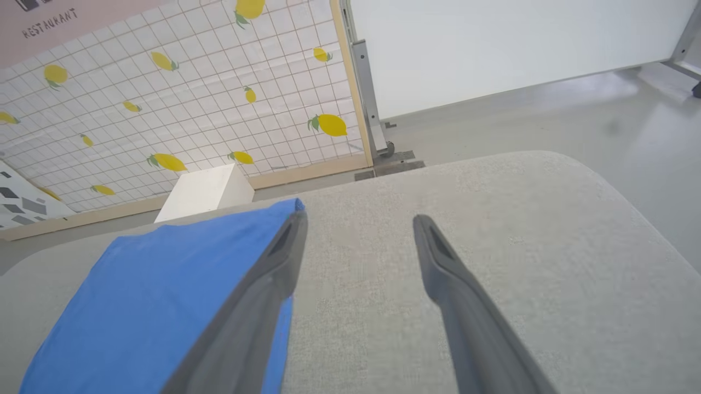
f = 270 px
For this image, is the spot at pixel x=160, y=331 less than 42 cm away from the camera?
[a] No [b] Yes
b
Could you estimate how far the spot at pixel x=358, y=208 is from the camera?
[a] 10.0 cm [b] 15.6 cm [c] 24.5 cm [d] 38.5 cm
d
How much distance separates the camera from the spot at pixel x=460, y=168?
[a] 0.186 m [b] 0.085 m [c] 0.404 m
c
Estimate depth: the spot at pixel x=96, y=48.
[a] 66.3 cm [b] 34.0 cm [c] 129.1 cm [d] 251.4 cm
a
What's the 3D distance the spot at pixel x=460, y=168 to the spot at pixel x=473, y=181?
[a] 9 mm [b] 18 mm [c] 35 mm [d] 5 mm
c
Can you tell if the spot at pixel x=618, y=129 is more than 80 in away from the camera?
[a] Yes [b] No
b
